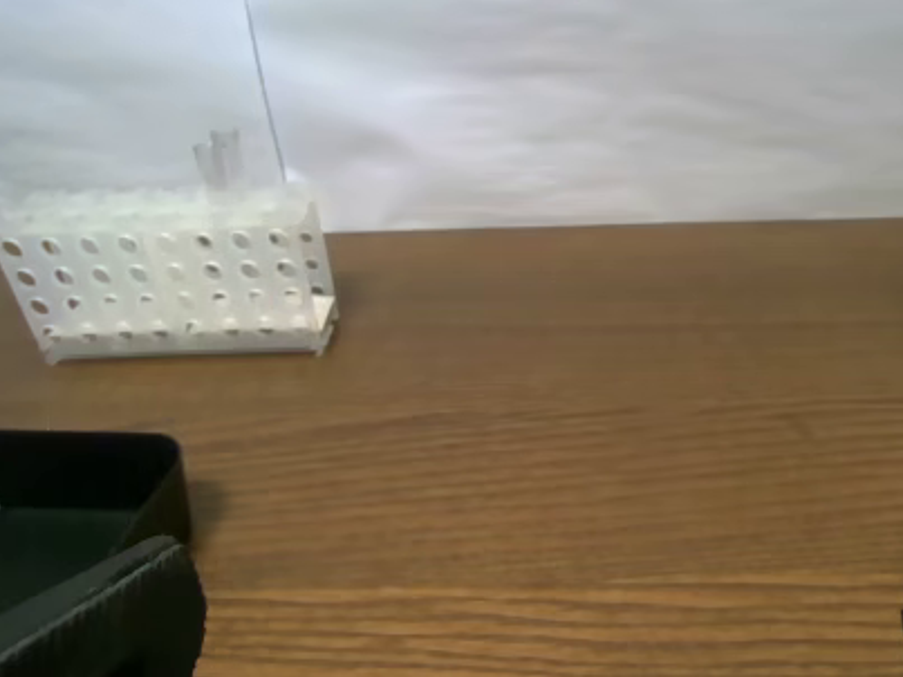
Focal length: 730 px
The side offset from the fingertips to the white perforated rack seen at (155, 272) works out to 260 mm to the left.
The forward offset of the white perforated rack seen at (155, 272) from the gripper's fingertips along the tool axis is 310 mm.
